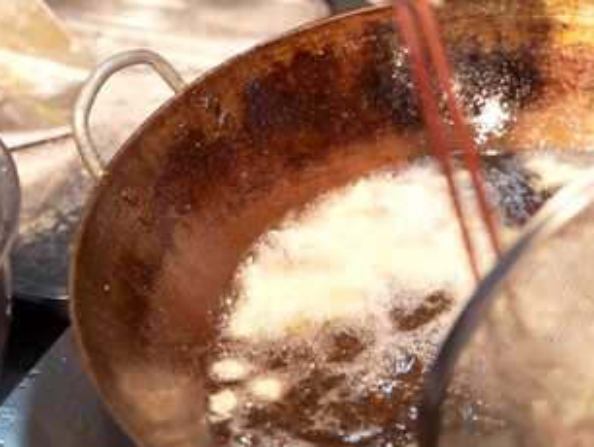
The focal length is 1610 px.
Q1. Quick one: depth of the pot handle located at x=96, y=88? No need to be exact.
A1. 0.89m

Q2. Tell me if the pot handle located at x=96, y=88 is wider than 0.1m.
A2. no

